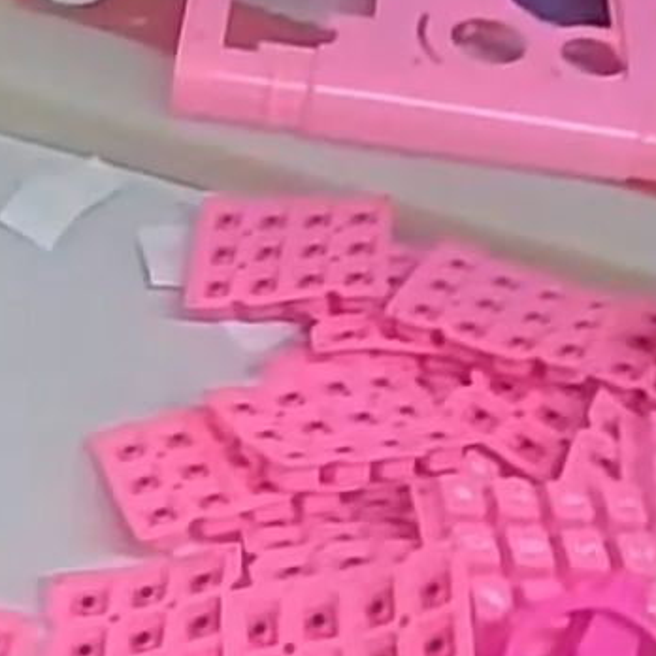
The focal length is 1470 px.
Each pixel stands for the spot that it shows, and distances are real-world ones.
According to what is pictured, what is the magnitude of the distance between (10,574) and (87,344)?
8.9 centimetres

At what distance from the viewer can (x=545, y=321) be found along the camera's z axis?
0.42 meters

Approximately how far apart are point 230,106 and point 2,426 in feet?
0.42

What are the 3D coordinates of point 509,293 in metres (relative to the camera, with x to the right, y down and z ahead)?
(0.052, -0.010, 0.434)

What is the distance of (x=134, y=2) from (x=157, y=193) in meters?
0.08

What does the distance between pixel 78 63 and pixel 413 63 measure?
10.9 centimetres

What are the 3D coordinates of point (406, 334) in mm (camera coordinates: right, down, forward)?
(22, 2, 419)

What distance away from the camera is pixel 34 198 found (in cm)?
46.2

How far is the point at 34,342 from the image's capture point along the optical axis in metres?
0.44

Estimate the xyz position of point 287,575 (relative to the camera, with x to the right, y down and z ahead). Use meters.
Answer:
(-0.010, 0.059, 0.350)

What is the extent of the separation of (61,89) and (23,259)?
0.209ft

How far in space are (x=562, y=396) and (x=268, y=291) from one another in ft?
0.29

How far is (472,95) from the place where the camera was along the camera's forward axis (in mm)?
474

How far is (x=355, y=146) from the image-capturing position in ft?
1.53

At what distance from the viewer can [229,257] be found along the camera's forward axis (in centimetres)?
44.7

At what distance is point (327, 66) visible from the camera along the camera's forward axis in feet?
1.54

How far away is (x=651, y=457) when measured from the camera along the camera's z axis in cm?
39.2

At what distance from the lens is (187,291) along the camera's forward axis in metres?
0.44
